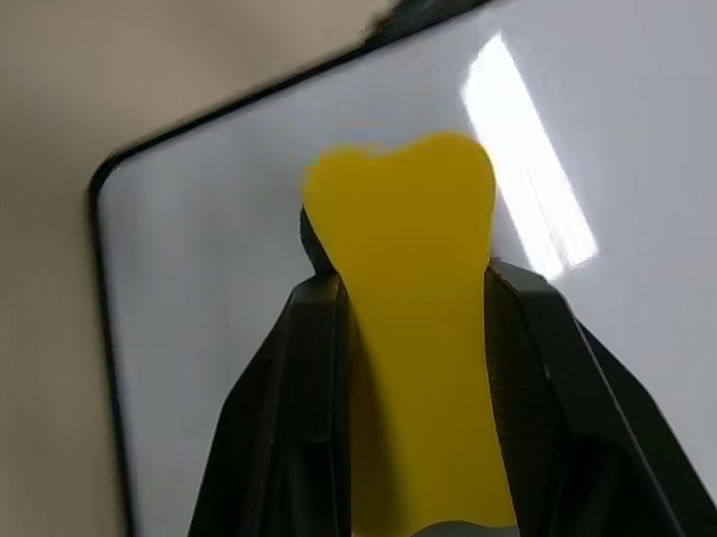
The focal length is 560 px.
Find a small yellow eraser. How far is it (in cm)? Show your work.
Position in the image: (401, 219)
Endpoints: (394, 152), (442, 521)
Apparent span = sqrt((442 - 394)^2 + (521 - 152)^2) = 372 px
Actual span: about 6.2 cm
Distance from the camera = focal length * actual span / apparent span = 560 * 6.2 / 372 = 9.3 cm
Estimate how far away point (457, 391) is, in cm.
9.3
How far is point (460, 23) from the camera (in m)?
0.152
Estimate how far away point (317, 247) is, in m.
0.099
